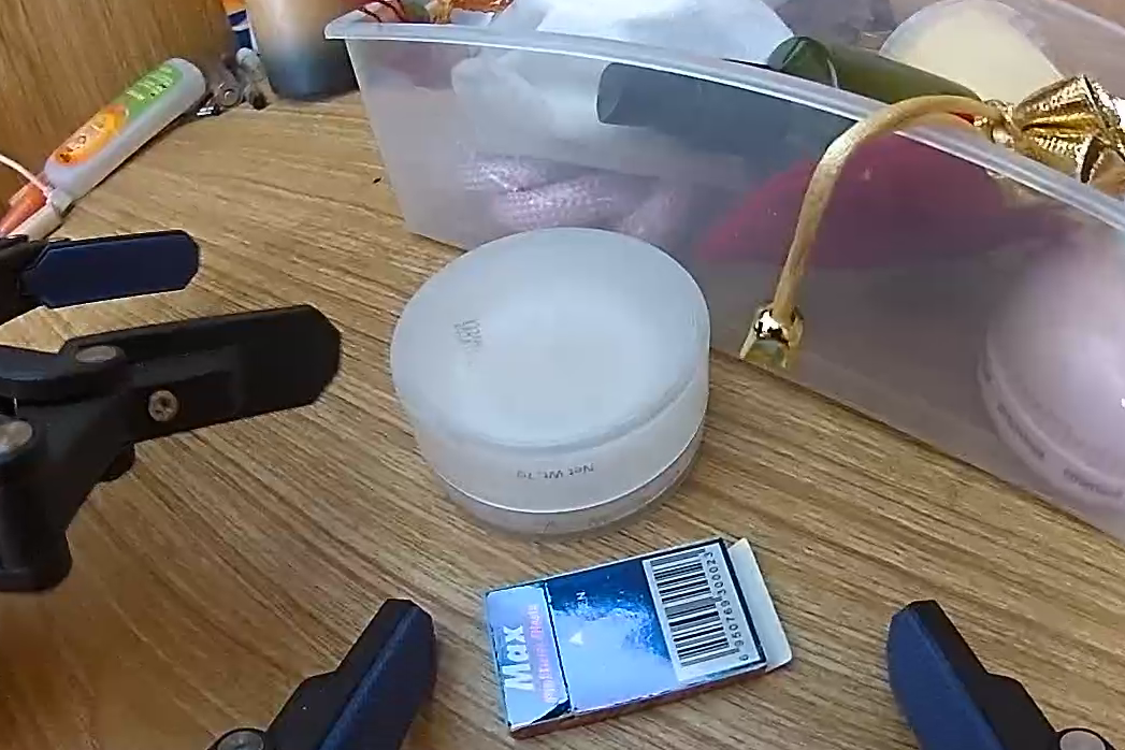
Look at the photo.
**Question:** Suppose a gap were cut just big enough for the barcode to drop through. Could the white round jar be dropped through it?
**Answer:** No.

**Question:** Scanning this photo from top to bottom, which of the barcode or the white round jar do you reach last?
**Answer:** The barcode.

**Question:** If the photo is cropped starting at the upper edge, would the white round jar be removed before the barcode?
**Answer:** Yes.

